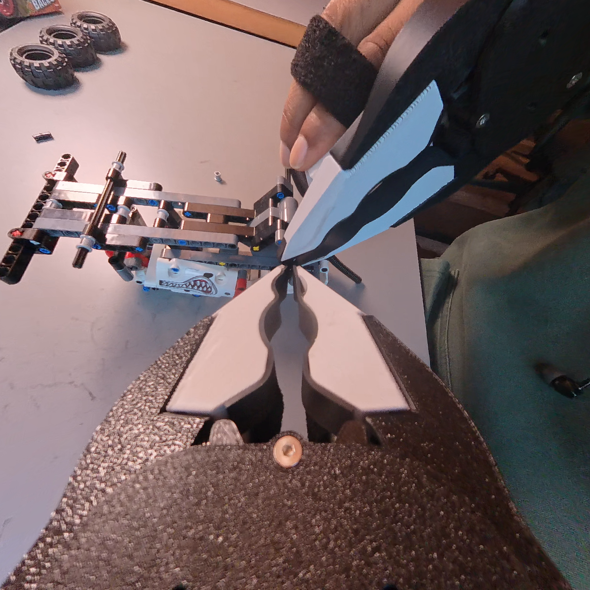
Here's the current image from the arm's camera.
the depth at pixel (338, 161)?
A. 10.6 cm
B. 3.4 cm
C. 6.0 cm
D. 1.9 cm
A
the depth at pixel (589, 60)?
A. 5.1 cm
B. 9.8 cm
B
How much distance separates the camera from pixel (358, 255)?
A. 27.4 cm
B. 59.6 cm
C. 12.6 cm
D. 5.8 cm
A
I'm wondering how far pixel (214, 438) is from pixel (528, 175).
A. 108.9 cm
B. 219.8 cm
C. 154.8 cm
B
